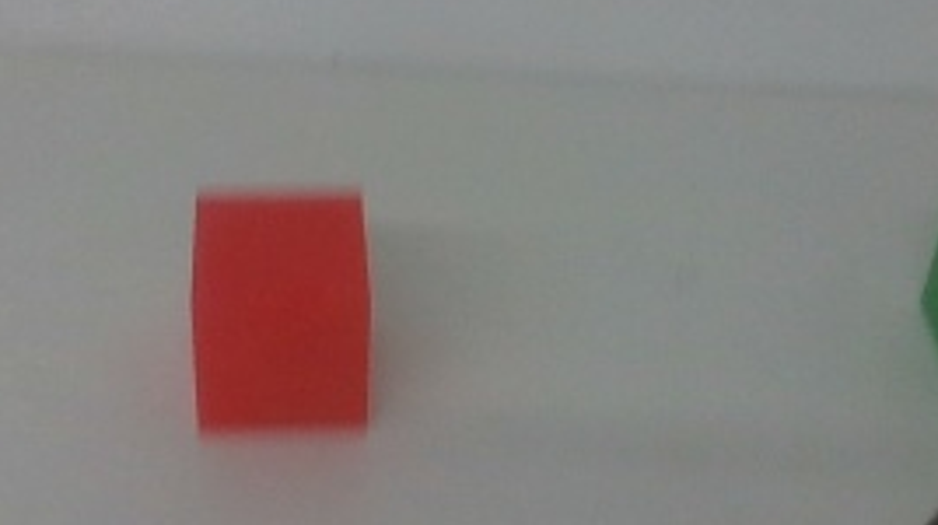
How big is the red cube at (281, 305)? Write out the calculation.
Physical span ≈ 7.0 cm
Edges: (281, 194), (281, 428)
Span in pixels = 428 - 194 = 234 px
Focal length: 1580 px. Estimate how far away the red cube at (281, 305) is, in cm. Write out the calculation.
Distance = focal length · physical span / span in pixels = 1580 · 7.0 / 234 = 47.3 cm
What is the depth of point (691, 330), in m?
0.527
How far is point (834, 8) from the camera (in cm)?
62.2
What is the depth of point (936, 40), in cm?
62.9
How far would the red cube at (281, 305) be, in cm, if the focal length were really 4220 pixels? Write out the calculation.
Distance = focal length · physical span / span in pixels = 4220 · 7.0 / 234 = 126.2 cm
